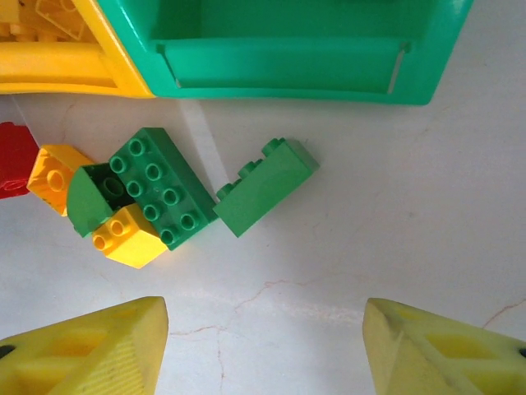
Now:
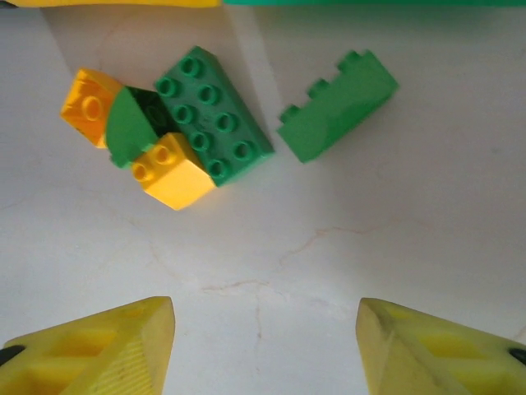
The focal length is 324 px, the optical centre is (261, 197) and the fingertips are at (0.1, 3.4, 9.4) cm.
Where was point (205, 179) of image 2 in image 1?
[159, 244]
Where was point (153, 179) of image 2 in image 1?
[112, 247]
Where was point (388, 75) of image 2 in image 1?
[307, 157]
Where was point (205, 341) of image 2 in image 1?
[175, 381]
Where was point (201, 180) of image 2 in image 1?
[156, 245]
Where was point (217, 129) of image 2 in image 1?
[165, 202]
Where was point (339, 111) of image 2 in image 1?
[265, 191]
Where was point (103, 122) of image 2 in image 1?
[66, 195]
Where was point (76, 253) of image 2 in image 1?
[54, 302]
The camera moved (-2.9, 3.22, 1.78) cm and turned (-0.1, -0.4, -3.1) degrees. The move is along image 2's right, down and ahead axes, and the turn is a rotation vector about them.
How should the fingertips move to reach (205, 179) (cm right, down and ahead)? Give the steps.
Same point in image 1: (159, 244)
Lens distortion: small
Without the rotation = (159, 244) rotated by (0.1, 0.4, 3.1) degrees = (159, 238)
Shift in y = 238 - 179 = 59 px
Pixels from centre = 238 - 197 = 41 px
Depth = (focal length · move down - pixels from centre · move ahead) / shift = (324 · 3.22 - 41 · 1.78) / 59 = (1043.28 - 72.98) / 59 = 970.3 / 59 = 16.4 cm
Right of the camera = (x - centre x) · depth / focal length = (205 - 261) · 16.4 / 324 = -2.8 cm
Down from the camera = (y - centre y) · depth / focal length = (179 - 197) · 16.4 / 324 = -0.9 cm
Offset = (right, down, depth) - fingertips = (-2.8, -0.9, 16.4) - (0.1, 3.4, 9.4) = (-2.9, -4.3, 7.0) cm
Between the fingers? no
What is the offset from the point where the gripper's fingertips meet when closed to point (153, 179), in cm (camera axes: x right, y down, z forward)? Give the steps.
Same point in image 1: (112, 247)
Lens distortion: small
Without the rotation = (112, 247) rotated by (0.1, 0.4, 3.1) degrees = (112, 238)
Shift in y = 238 - 179 = 59 px
Pixels from centre = 238 - 197 = 41 px
Depth = (focal length · move down - pixels from centre · move ahead) / shift = (324 · 3.22 - 41 · 1.78) / 59 = (1043.28 - 72.98) / 59 = 970.3 / 59 = 16.4 cm
Right of the camera = (x - centre x) · depth / focal length = (153 - 261) · 16.4 / 324 = -5.5 cm
Down from the camera = (y - centre y) · depth / focal length = (179 - 197) · 16.4 / 324 = -0.9 cm
Offset = (right, down, depth) - fingertips = (-5.5, -0.9, 16.4) - (0.1, 3.4, 9.4) = (-5.6, -4.3, 7.0) cm
Between the fingers? no
